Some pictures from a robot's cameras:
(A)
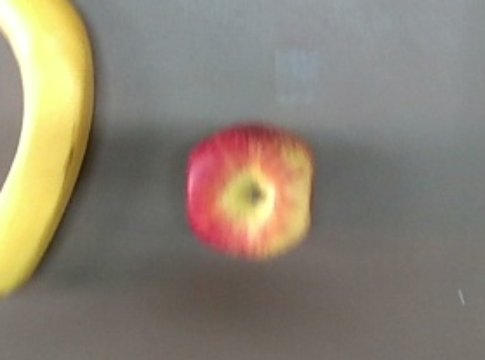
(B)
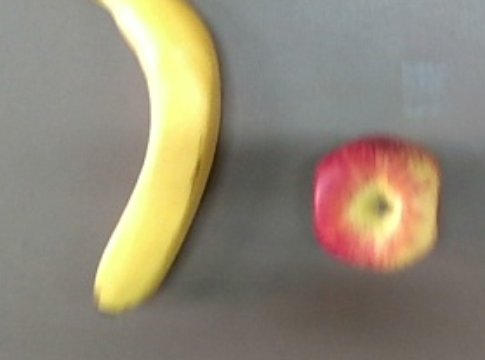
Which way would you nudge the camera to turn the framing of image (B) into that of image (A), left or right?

Right

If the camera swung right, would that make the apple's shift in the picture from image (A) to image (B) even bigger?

No

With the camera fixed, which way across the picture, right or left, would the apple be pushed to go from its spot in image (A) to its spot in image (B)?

Right

